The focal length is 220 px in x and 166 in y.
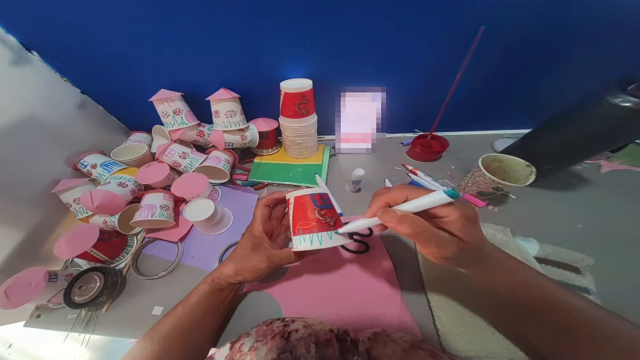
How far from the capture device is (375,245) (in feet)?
1.24

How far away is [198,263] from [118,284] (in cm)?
12.0

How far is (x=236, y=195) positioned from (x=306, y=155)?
0.601 ft

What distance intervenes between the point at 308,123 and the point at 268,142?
0.329 ft

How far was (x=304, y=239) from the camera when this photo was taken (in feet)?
0.79

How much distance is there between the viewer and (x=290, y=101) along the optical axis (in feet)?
1.17

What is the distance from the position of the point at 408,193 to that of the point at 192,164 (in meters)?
0.35

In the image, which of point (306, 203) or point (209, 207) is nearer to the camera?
point (306, 203)

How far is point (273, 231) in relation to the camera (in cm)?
29.7

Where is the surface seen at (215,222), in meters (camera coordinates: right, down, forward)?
(-0.173, 0.095, 0.347)

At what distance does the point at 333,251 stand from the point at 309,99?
33.1 centimetres

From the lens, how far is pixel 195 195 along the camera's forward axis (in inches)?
14.04

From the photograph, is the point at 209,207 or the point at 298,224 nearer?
the point at 298,224

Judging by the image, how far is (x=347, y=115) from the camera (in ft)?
1.42

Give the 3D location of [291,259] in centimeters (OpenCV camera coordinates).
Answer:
(-3.4, 12.2, 26.1)

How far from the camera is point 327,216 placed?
10.04 inches

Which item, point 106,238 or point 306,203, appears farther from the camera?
point 106,238

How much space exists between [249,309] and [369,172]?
369mm

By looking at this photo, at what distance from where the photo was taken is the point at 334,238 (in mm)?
245

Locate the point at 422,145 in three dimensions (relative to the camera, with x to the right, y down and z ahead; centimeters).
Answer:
(19.8, -9.2, 48.5)

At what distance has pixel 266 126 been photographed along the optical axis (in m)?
0.42
